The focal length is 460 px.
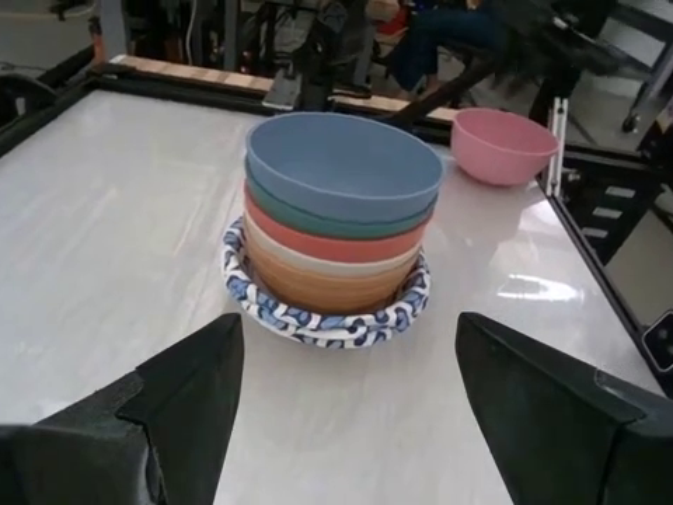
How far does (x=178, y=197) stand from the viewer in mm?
541

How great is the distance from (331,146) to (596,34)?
510mm

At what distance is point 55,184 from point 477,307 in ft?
1.649

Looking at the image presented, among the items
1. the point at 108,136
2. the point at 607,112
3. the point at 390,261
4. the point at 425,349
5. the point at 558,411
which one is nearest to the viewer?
the point at 558,411

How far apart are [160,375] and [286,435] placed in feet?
0.907

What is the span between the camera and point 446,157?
75.5 cm

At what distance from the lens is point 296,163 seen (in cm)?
38.2

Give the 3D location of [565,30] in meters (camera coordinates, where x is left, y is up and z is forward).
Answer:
(-0.257, 0.251, 0.526)

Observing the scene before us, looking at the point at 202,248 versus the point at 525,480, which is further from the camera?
the point at 202,248

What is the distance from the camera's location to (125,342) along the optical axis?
36.2cm

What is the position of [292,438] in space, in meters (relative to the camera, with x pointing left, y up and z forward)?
(0.032, -0.134, 0.323)

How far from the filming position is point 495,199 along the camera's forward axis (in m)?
0.670

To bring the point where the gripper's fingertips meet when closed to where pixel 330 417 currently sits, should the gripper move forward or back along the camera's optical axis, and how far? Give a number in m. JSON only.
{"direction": "forward", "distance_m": 0.233}

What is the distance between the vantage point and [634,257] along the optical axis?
2576 millimetres

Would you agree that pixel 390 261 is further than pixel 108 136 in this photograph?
No

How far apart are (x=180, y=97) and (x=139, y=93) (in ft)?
0.230

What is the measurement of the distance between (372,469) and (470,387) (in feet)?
0.811

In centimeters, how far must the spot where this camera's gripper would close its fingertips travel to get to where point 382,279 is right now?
23.7

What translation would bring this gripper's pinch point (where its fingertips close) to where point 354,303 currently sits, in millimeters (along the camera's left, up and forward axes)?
(-10, -19, 238)

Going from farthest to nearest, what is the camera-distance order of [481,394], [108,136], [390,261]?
[108,136] > [390,261] > [481,394]

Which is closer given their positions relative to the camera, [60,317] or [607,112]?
[60,317]

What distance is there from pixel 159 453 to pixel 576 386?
6.2 cm

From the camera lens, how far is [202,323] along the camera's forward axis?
1.292ft

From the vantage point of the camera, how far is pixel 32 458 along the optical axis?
1.44 inches

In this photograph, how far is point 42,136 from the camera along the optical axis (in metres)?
0.604

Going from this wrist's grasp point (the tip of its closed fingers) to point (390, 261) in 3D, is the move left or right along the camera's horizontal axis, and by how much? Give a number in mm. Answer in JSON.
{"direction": "right", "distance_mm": 36}

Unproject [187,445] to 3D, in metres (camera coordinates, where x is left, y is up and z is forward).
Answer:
(0.024, -0.031, 0.070)
